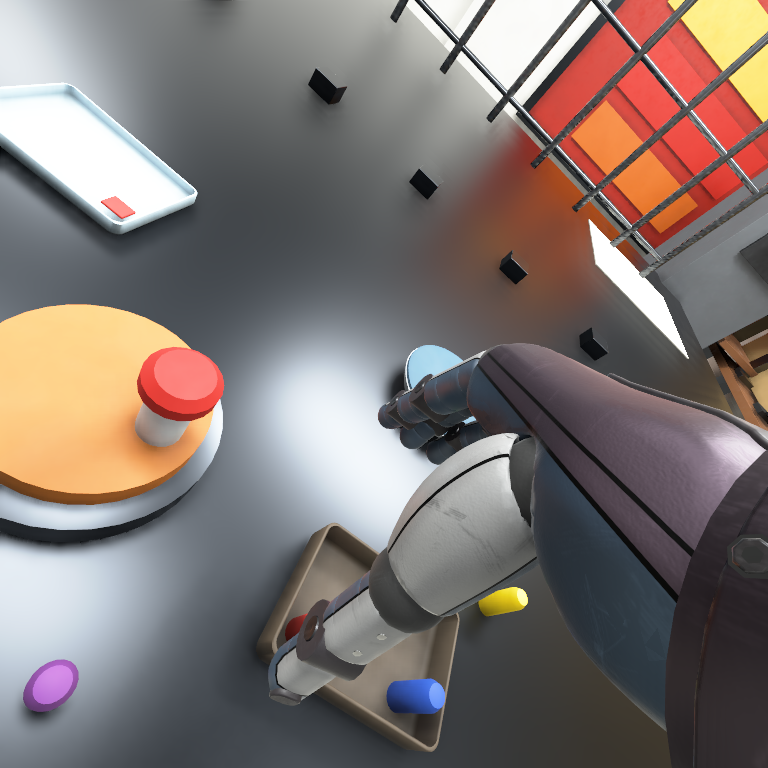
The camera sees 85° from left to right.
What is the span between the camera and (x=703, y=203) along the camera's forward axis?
10.798 ft

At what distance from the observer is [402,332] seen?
0.645 m

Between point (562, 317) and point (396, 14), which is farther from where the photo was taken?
point (396, 14)

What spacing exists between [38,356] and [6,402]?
37 mm

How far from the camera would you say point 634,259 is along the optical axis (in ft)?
7.890

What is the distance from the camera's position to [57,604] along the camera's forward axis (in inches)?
10.40

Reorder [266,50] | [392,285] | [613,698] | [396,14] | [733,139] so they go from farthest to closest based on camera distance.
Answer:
[733,139] → [396,14] → [266,50] → [392,285] → [613,698]

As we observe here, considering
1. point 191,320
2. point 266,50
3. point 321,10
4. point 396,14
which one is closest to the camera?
point 191,320

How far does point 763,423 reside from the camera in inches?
95.20

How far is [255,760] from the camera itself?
0.924 ft

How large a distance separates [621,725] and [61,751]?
22.27 inches

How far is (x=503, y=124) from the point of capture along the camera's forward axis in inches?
84.56

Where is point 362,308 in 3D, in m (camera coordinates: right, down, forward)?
(-0.032, -0.112, 0.616)

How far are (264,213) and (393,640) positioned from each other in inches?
24.02

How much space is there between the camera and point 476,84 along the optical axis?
2.299 meters

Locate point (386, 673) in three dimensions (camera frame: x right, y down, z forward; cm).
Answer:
(0.2, 25.0, 36.0)

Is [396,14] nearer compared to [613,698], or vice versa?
[613,698]

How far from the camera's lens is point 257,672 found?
0.308 m

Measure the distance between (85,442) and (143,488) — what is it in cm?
4.7

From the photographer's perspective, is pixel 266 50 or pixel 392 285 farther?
pixel 266 50

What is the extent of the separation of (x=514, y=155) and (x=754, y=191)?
104.0cm

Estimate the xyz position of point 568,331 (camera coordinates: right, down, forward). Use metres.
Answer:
(0.487, -0.138, 1.098)

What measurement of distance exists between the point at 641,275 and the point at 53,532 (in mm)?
2517
